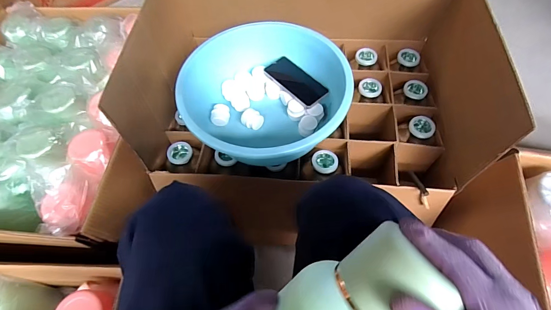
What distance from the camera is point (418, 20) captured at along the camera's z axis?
79.8 centimetres

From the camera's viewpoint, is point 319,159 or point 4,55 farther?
point 4,55

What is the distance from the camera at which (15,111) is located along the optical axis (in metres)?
0.710

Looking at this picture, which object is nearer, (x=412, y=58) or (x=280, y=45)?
(x=280, y=45)

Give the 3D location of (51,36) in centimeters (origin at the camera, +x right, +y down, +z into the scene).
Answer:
(-61.8, -32.7, 84.2)

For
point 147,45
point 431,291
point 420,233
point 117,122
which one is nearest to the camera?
point 431,291

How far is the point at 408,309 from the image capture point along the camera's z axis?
0.645ft

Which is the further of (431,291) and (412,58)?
(412,58)

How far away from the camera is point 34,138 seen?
0.664 meters

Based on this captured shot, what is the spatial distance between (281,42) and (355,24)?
0.285 metres

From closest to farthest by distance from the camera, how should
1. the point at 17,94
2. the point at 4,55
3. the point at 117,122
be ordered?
the point at 117,122, the point at 17,94, the point at 4,55

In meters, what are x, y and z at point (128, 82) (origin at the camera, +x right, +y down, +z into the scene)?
(-0.274, -0.135, 0.570)

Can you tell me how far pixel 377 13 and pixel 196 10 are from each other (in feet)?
1.654

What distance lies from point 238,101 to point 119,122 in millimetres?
284

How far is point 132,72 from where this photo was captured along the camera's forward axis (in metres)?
0.580

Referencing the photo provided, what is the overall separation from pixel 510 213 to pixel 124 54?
2.519ft

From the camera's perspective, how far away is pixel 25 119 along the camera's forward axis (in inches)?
28.46

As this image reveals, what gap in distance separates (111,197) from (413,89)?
2.425 feet

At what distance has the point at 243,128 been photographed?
0.727 m

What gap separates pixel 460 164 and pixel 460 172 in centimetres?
1.7

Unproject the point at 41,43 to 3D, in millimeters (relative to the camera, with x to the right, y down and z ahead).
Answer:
(-626, -299, 818)

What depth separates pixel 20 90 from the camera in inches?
28.41

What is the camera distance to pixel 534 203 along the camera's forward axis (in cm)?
56.5
